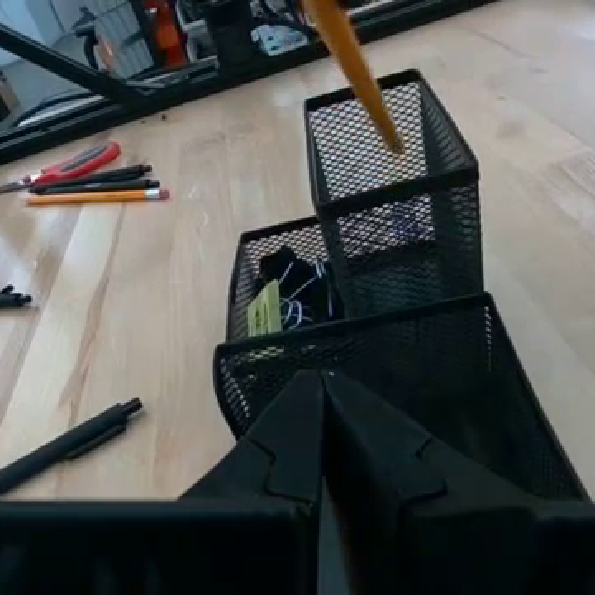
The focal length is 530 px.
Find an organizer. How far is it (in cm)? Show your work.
Position in the image: (397, 200)
Edges: (317, 209), (478, 173)
Size in the image = √((478 - 317)² + (209 - 173)²) = 165 px
Real size ≈ 5.8 cm
Distance from the camera = focal length · real size / size in the image = 530 · 5.8 / 165 = 18.6 cm
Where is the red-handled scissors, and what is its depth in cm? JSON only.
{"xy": [70, 171], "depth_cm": 54.1}
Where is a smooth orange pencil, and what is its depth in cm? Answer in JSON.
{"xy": [128, 195], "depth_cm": 46.8}
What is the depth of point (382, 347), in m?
0.205
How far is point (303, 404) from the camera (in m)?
0.086
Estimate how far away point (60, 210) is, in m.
0.497
